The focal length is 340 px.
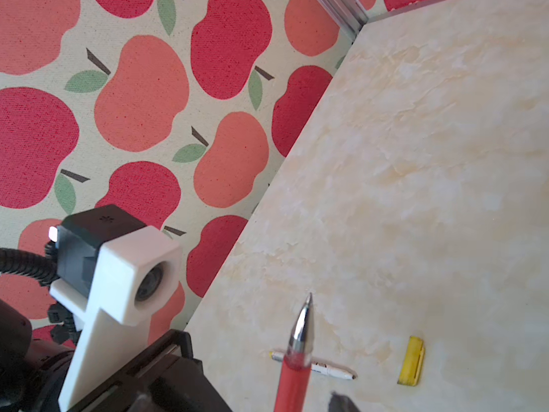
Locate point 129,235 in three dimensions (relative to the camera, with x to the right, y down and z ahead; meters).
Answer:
(-0.054, 0.010, 0.120)

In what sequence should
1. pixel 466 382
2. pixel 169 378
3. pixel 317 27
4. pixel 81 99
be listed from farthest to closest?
pixel 317 27, pixel 81 99, pixel 466 382, pixel 169 378

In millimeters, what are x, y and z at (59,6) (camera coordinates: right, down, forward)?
(-327, -280, 491)

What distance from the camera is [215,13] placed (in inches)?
23.90

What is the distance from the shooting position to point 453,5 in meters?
0.515

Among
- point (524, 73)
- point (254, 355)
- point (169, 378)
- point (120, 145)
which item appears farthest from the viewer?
point (120, 145)

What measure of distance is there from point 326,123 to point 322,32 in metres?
0.219

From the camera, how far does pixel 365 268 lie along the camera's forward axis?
403 millimetres

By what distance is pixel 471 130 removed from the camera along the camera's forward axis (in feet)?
1.291

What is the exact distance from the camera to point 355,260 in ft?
1.375

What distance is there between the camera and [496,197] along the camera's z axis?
13.32 inches

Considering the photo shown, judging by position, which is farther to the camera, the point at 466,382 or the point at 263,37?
the point at 263,37

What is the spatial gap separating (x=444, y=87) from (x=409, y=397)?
0.339 meters

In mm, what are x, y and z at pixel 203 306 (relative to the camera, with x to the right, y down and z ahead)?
(-140, 181, 631)

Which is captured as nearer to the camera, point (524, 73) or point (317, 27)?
point (524, 73)

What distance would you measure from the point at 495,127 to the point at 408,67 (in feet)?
0.605

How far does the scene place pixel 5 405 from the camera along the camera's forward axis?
140 mm

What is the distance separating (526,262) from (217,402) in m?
0.274

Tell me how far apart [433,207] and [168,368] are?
320 millimetres

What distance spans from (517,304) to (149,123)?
0.555m

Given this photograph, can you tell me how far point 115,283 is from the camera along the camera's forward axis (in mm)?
109

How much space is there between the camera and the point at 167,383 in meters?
0.146

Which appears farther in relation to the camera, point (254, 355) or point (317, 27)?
point (317, 27)
